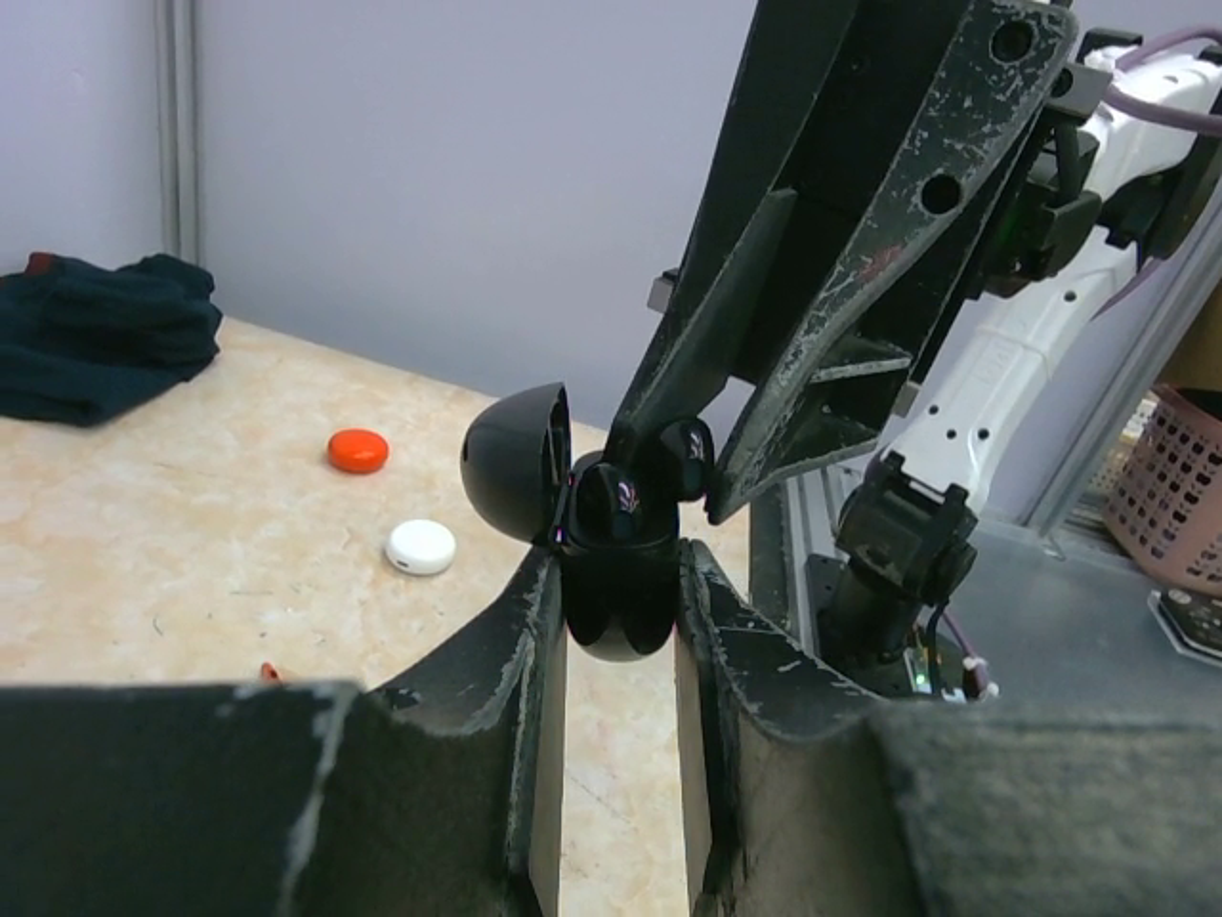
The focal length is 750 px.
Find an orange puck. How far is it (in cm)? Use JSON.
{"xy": [354, 449], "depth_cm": 61.4}
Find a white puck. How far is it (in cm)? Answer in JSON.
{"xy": [422, 545], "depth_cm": 52.9}
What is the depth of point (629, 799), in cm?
41.4
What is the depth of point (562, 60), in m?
0.71
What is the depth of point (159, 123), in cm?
77.1
